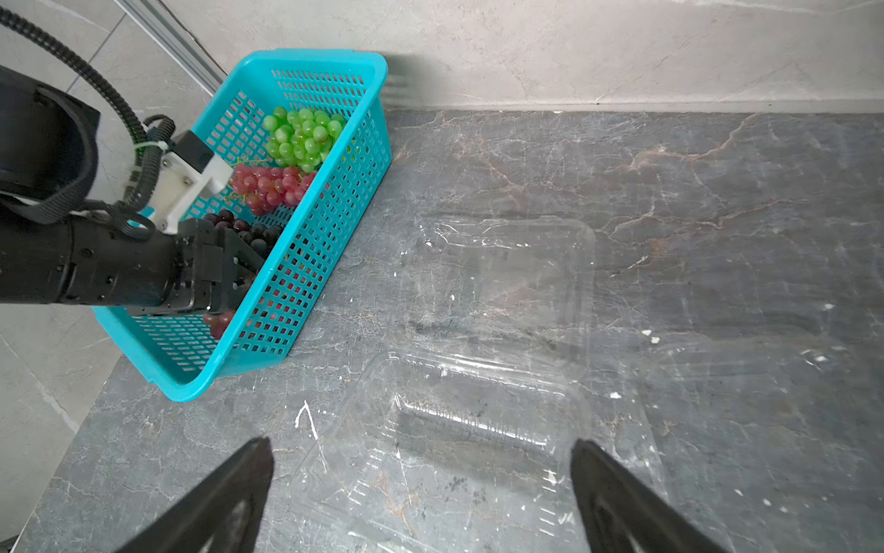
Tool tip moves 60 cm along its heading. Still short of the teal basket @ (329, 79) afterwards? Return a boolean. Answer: false
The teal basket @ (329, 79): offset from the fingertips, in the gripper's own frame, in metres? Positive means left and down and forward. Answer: [0.118, -0.119, 0.366]
